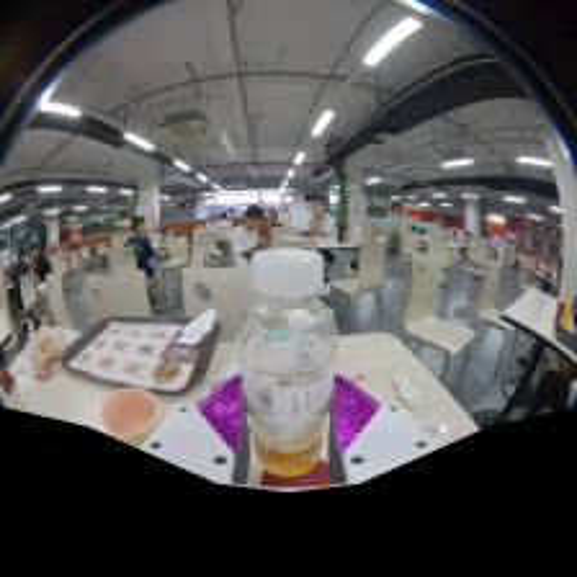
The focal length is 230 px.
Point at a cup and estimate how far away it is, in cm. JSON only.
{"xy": [130, 416], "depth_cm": 20.0}
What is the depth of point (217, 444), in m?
0.070
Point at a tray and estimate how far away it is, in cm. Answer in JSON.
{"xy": [207, 346], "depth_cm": 43.1}
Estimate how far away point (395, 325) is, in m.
2.284
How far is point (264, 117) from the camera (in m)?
4.182
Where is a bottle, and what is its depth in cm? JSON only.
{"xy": [287, 343], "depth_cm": 9.6}
